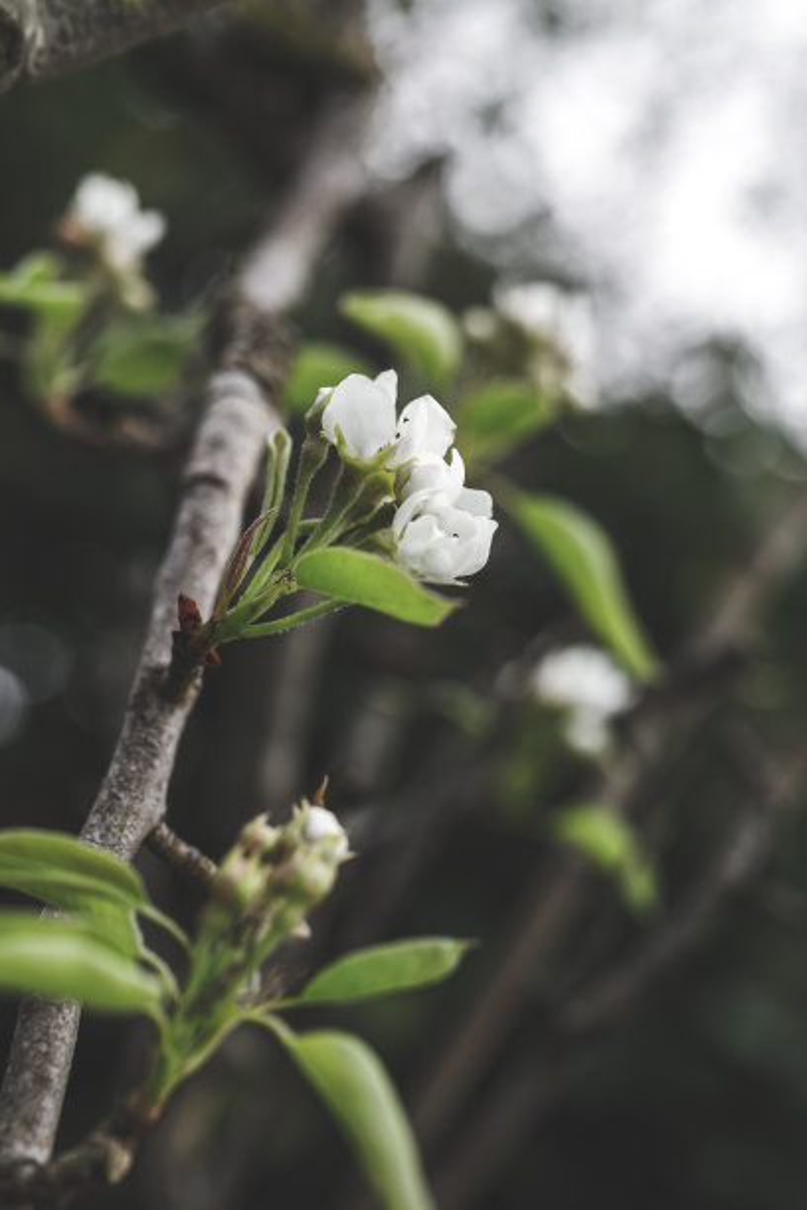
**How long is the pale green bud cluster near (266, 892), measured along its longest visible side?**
1.5 inches

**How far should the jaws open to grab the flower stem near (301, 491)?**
0.1 inches

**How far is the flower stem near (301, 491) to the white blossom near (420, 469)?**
0.9 inches

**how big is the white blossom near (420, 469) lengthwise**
1.7 inches

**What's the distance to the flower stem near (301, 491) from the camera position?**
11.9 inches

